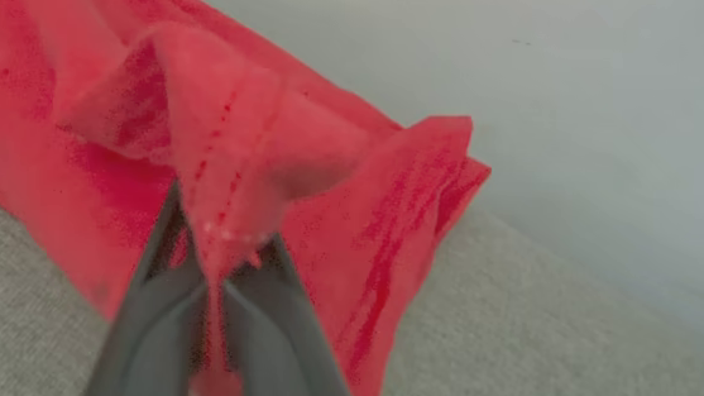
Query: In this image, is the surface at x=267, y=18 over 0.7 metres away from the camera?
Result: No.
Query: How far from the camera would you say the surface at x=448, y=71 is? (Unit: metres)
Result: Around 0.400 metres.
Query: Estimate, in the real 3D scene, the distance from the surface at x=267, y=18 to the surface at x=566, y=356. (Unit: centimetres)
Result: About 28.1 centimetres.
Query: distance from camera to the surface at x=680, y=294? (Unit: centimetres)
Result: Around 45.4 centimetres.
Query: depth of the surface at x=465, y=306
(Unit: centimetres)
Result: It's about 24.3 centimetres away.
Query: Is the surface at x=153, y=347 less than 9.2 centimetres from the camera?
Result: Yes.
